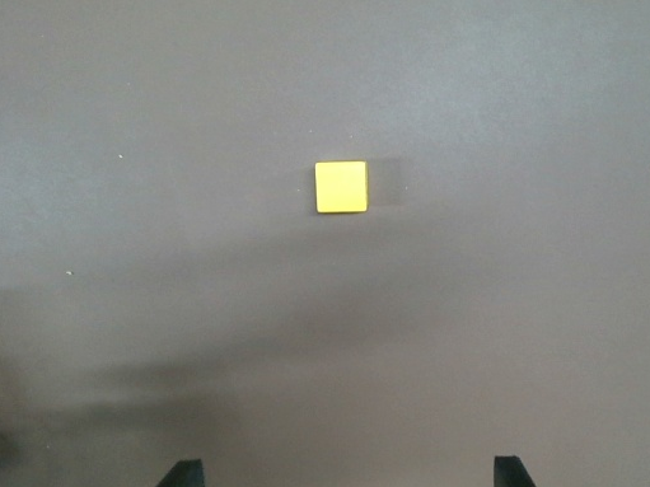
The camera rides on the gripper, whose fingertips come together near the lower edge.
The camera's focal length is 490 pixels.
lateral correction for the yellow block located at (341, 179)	Left.
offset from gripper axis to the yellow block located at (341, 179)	2.7 centimetres left and 12.8 centimetres up.
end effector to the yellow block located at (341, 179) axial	35.0 centimetres.
